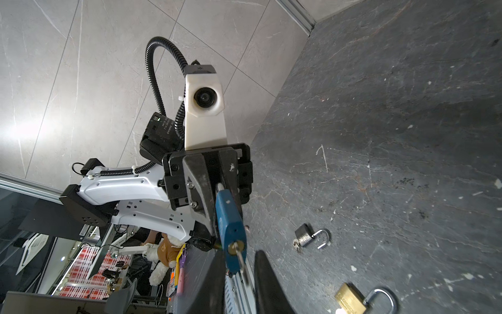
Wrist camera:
(1) What left-right shift would put the TCP in line with the brass padlock at pixel (351, 296)?
Solution: 6.2 inches right
(2) Does the hand have to go higher or lower in its camera image to point at the brass padlock at pixel (351, 296)?
Solution: down
(3) How far forward is the brass padlock at pixel (351, 296), measured from the fingertips along where the gripper points?
Solution: about 2.9 inches
